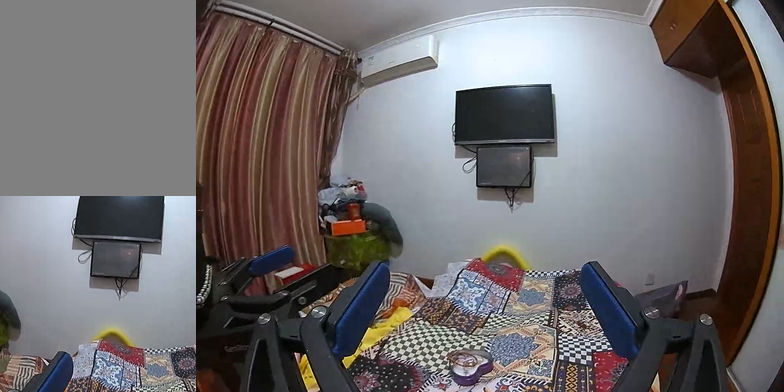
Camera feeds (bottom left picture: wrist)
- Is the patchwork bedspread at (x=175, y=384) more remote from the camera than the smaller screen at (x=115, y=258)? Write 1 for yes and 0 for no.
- 0
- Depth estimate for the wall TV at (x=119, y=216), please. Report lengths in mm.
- 1489mm
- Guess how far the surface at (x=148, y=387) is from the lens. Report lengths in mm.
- 695mm
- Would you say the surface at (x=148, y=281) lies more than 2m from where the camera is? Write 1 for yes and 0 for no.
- 0
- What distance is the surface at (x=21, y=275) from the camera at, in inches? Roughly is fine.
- 67in
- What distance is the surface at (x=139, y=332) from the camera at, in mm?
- 1618mm
